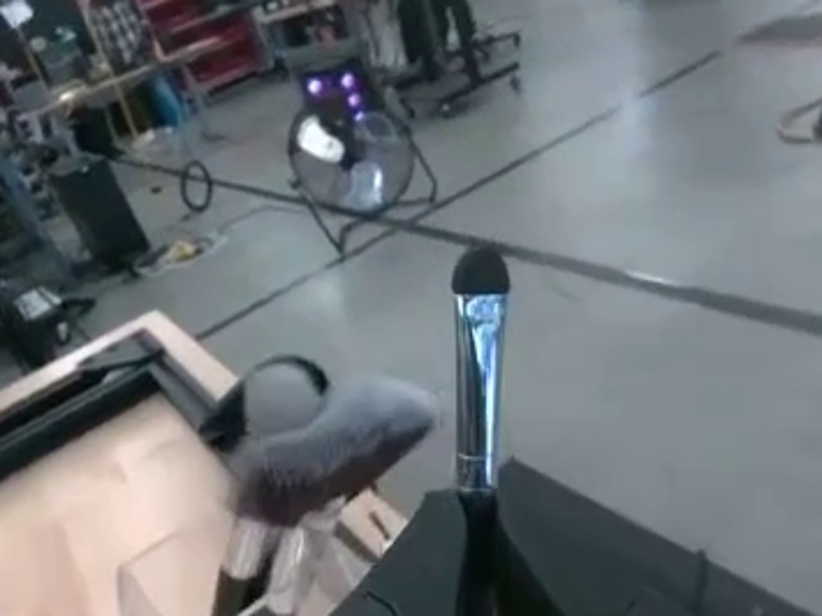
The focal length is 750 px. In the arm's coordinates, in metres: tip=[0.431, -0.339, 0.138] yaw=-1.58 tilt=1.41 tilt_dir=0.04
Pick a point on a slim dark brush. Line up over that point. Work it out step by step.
Slim dark brush: pixel (478, 387)
Going straight down, the gripper lands at: (478, 517)
Gap right in the picture ≈ 0.004 m
Gap up in the picture ≈ 0.000 m
Picture right, in the arm's axes = (cos(yaw), sin(yaw)) = (cos(-1.58), sin(-1.58)) = (-0.009, -1.000)
Picture up, in the arm's axes = (-sin(yaw), cos(yaw)) = (1.000, -0.009)
Move = gap right * picture right + gap up * picture up = 0.004 * (-0.009, -1.000) + 0.000 * (1.000, -0.009) = (0.000, -0.004) m
Goal = tip + move = (0.431, -0.339) + (0.000, -0.004) = (0.431, -0.343) m
Distance to move = sqrt(0.000^2 + (-0.004)^2) = 0.004 m
Lined up already (within 0.02 m)? 0.004 < 0.02, so yes
